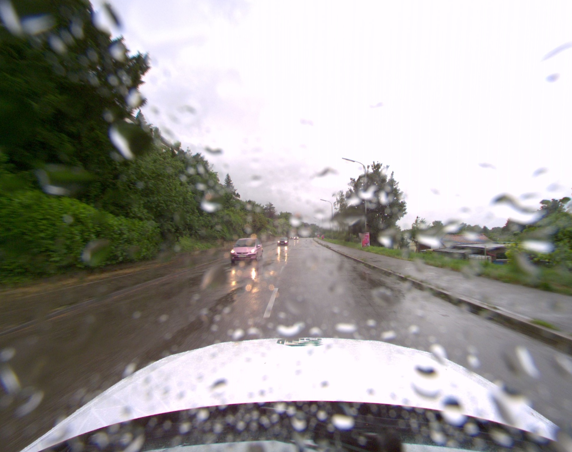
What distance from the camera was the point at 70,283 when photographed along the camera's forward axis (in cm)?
964

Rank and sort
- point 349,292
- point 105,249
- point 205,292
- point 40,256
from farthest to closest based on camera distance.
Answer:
point 105,249 > point 40,256 > point 205,292 > point 349,292

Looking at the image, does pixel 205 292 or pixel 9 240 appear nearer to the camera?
pixel 205 292

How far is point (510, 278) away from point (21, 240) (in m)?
14.7

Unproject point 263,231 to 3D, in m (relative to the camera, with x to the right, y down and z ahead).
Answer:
(-5.17, 1.26, 66.69)

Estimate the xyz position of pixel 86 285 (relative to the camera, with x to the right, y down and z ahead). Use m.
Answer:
(-6.59, 1.94, 9.32)

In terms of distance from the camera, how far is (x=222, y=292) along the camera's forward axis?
7.75m

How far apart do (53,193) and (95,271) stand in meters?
3.72

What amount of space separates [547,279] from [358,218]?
33730 mm

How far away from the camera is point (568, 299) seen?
5490 mm

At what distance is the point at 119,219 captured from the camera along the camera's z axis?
40.7ft

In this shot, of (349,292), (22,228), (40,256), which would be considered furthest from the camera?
(40,256)

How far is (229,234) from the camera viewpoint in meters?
32.7

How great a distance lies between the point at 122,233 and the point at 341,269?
994 centimetres

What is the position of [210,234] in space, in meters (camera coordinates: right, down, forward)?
(-7.57, 0.91, 28.07)

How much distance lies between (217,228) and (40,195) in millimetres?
19113

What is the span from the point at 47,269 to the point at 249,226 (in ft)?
109

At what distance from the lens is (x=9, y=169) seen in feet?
29.5

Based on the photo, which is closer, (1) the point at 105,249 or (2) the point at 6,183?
(2) the point at 6,183

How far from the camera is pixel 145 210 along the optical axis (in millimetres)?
14489

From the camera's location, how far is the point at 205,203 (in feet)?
99.3

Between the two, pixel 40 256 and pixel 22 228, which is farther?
pixel 40 256

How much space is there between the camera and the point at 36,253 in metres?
9.00
